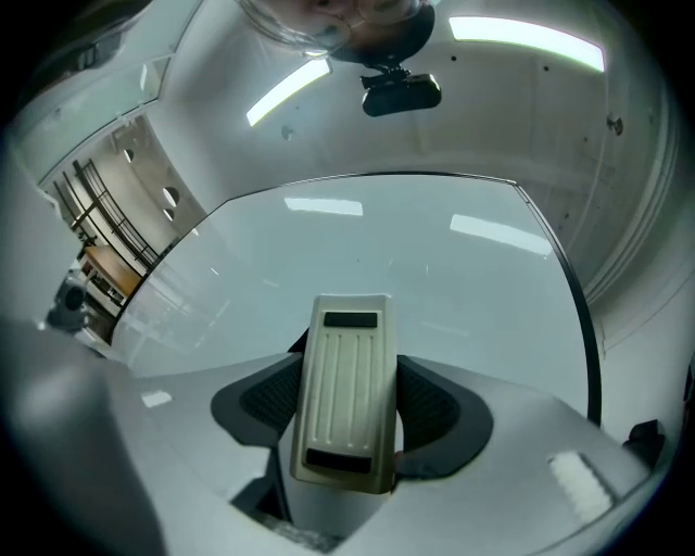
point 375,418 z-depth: 6.4cm
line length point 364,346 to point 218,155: 274.4cm
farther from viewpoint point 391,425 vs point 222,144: Point 222,144
